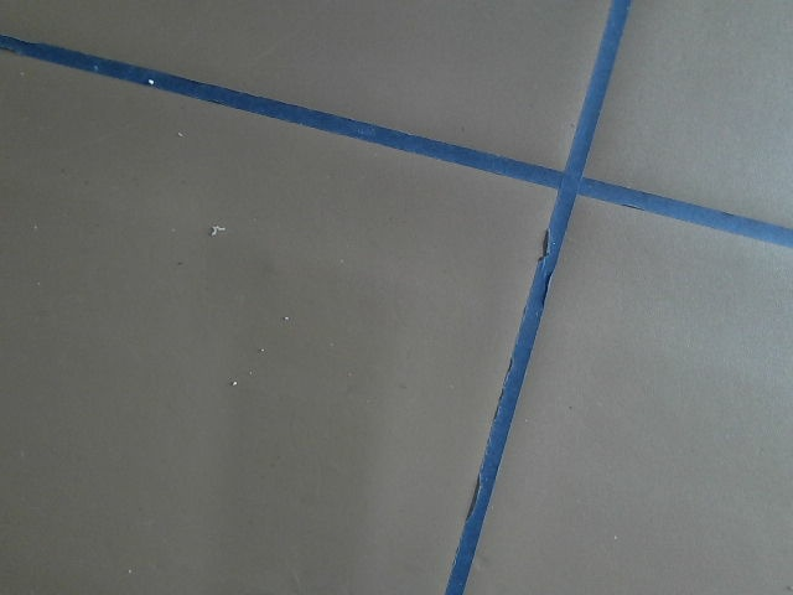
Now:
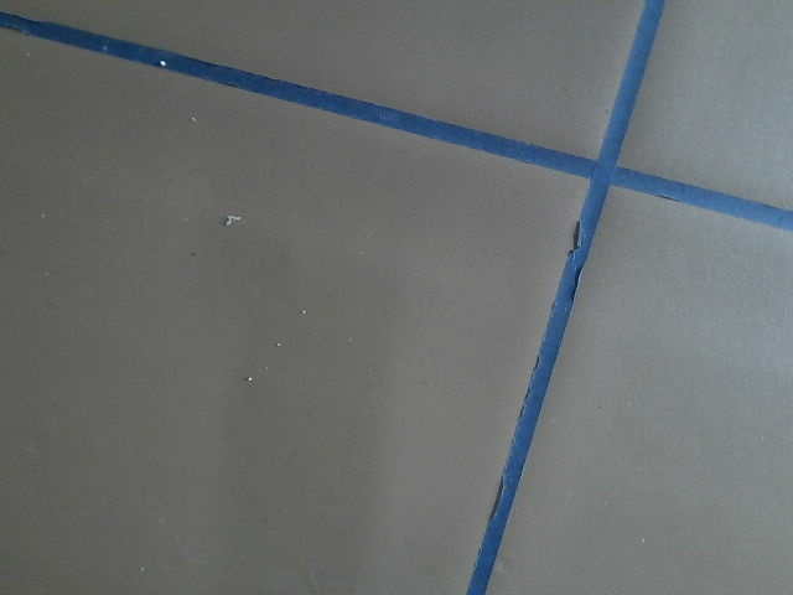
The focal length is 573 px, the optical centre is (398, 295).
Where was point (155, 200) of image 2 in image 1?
[143, 212]
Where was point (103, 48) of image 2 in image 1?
[94, 68]
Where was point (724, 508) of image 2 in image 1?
[692, 505]
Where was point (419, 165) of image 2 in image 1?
[395, 177]
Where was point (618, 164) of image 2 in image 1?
[584, 175]
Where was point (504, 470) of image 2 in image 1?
[481, 469]
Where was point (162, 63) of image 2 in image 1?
[151, 82]
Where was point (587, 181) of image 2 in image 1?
[555, 191]
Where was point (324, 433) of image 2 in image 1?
[306, 435]
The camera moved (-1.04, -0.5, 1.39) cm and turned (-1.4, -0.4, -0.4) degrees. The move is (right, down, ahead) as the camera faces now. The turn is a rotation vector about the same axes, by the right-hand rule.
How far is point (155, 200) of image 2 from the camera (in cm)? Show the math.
Match in image 1: (143, 212)
Lens distortion: small
Corrected for the turn = (143, 212) rotated by (1.4, 0.4, 0.4) degrees = (147, 196)
Shift in x = 147 - 155 = -8 px, too small to triangulate
Depth by eye ~ 33.0 cm
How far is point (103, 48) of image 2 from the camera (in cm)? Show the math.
Match in image 1: (94, 68)
Lens distortion: small
Corrected for the turn = (94, 68) rotated by (1.4, 0.4, 0.4) degrees = (98, 50)
Shift in x = 98 - 103 = -5 px, too small to triangulate
Depth by eye ~ 32.4 cm
